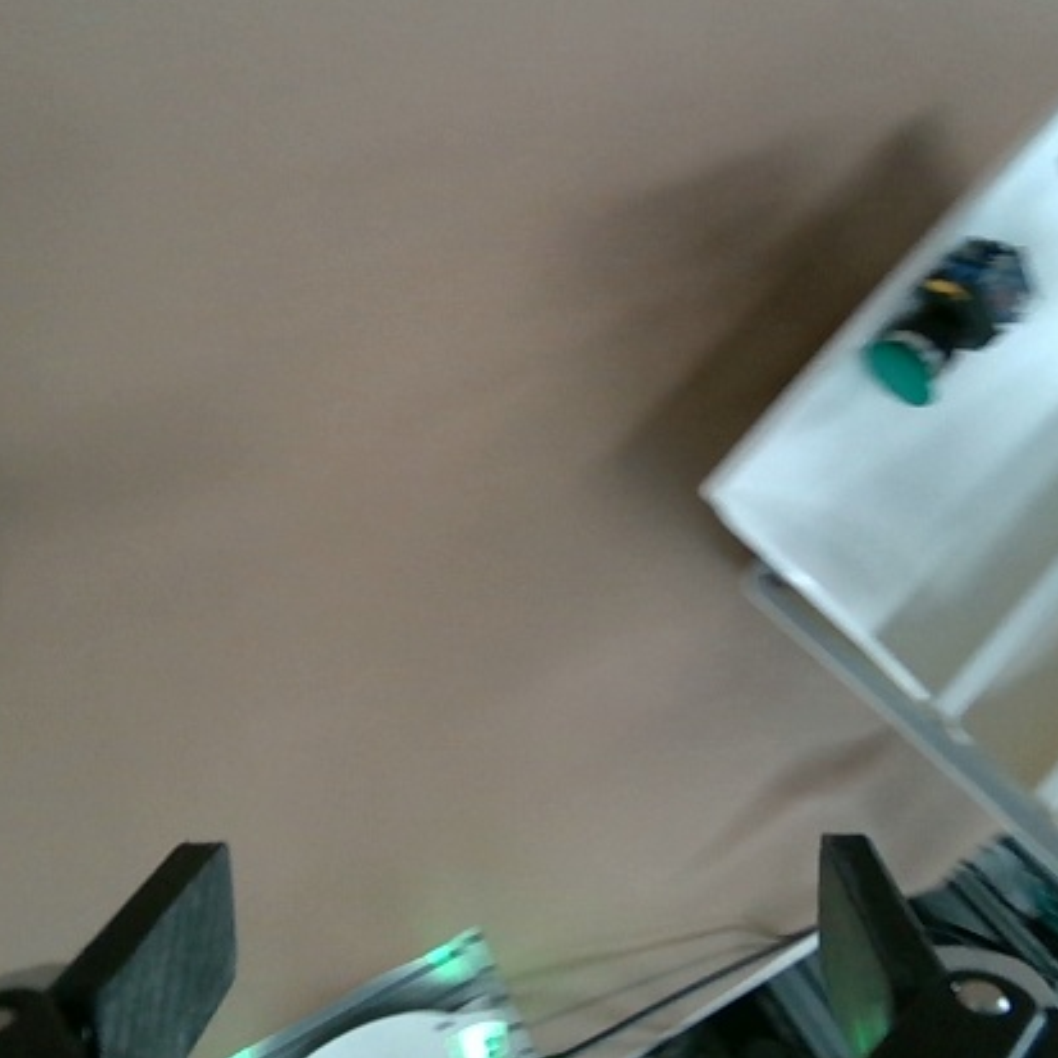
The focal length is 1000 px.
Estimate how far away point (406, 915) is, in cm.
61.5
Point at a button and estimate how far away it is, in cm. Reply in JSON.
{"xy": [931, 326], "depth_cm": 45.7}
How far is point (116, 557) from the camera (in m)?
0.431
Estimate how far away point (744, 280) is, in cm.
51.1
